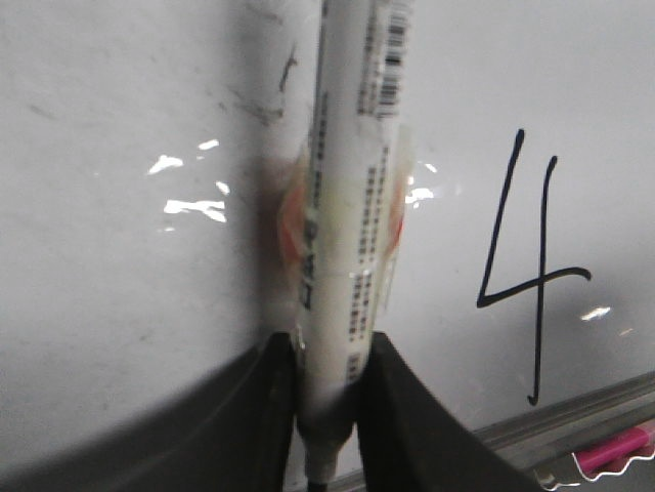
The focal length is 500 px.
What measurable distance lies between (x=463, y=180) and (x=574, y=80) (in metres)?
0.05

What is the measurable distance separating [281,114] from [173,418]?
0.225ft

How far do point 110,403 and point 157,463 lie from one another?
0.179 feet

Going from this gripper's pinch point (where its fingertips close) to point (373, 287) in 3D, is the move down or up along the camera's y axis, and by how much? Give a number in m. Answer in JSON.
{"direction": "up", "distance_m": 0.020}

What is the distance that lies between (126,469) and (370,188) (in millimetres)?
59

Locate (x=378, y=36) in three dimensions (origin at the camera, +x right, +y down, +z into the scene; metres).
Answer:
(0.008, -0.032, 0.085)

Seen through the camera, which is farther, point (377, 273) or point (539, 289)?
point (539, 289)

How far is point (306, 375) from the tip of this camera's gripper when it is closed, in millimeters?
7

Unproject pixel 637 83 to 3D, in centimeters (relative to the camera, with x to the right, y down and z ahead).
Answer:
(10.4, -4.8, 17.1)

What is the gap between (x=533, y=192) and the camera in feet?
0.52

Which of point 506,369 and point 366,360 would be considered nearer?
point 366,360

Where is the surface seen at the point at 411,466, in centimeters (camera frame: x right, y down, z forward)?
(1.3, 3.7, 7.8)

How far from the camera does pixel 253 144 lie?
114 millimetres

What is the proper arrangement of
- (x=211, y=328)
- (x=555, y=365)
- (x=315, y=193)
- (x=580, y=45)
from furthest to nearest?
(x=555, y=365) → (x=580, y=45) → (x=211, y=328) → (x=315, y=193)

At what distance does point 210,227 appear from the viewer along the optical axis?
114 mm

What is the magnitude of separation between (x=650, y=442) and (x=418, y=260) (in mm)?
140

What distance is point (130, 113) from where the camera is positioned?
102mm

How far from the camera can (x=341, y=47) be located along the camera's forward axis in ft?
0.28

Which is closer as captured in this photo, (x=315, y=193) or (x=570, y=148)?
(x=315, y=193)

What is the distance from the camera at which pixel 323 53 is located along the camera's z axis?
90 millimetres

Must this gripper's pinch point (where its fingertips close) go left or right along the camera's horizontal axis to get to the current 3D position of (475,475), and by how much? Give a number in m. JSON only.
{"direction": "right", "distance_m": 0.020}

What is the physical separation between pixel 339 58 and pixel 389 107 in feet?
0.04

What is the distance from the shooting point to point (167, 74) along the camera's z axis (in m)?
0.10

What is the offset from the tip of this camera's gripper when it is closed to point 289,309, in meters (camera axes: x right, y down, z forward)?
(-0.009, -0.012, 0.011)

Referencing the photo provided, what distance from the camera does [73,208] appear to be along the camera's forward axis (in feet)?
0.33

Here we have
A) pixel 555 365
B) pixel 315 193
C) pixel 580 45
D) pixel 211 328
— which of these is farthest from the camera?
pixel 555 365

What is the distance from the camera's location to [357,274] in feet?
0.33
